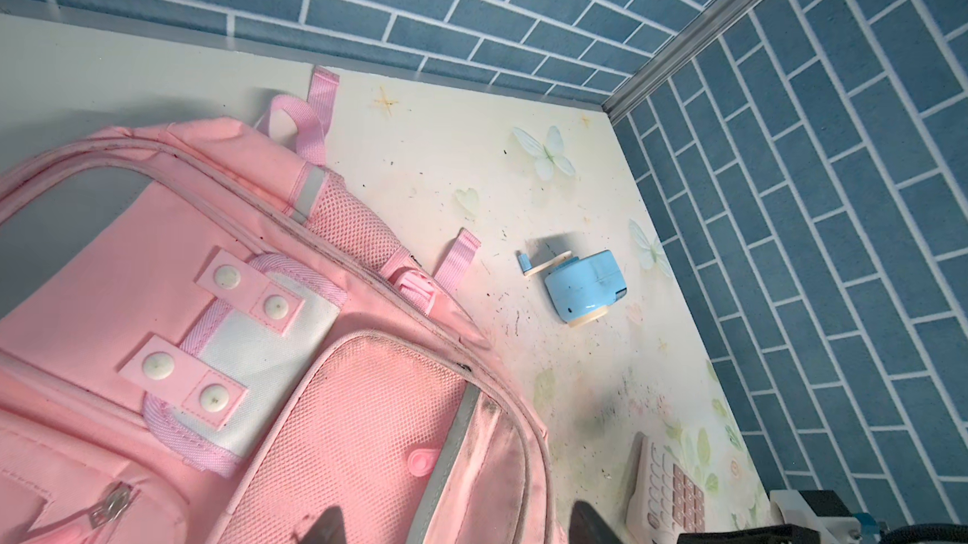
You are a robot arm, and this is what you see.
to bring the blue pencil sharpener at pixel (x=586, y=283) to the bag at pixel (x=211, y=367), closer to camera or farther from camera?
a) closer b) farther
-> a
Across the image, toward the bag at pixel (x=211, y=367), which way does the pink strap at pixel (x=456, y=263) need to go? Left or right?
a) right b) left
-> b
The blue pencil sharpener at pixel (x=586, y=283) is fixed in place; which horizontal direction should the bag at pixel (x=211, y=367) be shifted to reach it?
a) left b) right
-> b
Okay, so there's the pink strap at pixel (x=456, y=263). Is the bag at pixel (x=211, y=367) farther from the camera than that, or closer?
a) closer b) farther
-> a
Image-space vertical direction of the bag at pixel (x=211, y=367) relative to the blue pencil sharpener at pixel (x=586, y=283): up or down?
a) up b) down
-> b
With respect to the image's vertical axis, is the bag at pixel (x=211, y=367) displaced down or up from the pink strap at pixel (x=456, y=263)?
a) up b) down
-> b
